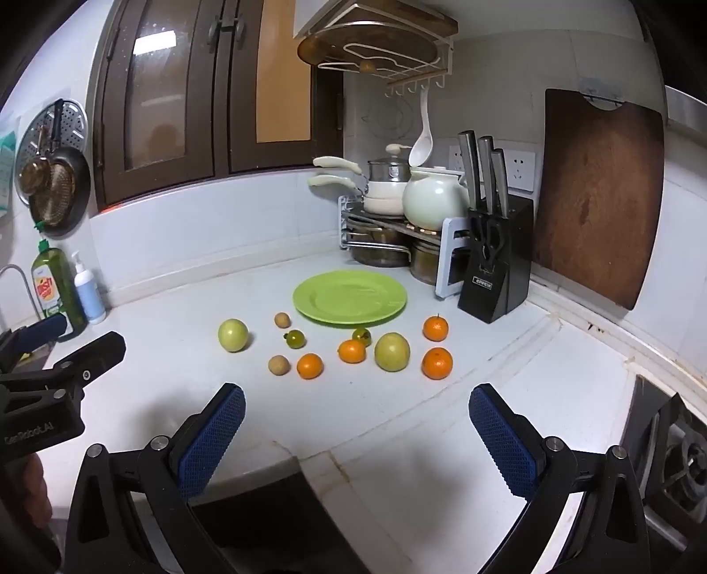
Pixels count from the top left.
Q1. Find the distance between pixel <541, 403> and the camera. [cm] A rough figure will do.
A1. Roughly 29 centimetres.

Q2. Need depth of pixel <192, 412> from the camera. [cm] A rough figure will do.
A2. Roughly 28 centimetres.

Q3. Going by depth from the camera, is pixel <294, 307> the nearer one relative to pixel <480, 339>?
A3. No.

Q4. Depth check: is pixel <211, 421> in front of pixel <178, 202> from the camera's point of view?
A4. Yes.

Q5. Distance between pixel <192, 412> and pixel <294, 307> please
[cm] A rough figure will do.
A5. Roughly 29 centimetres.

Q6. Along the viewing direction, how far away is pixel <184, 263> in cm? A rough figure will do.
A6. Roughly 61 centimetres.

Q7. If you measured straight from pixel <541, 403> to pixel <178, 202> with a ruler, what would you get in cm? A rough figure will do.
A7. Roughly 83 centimetres.

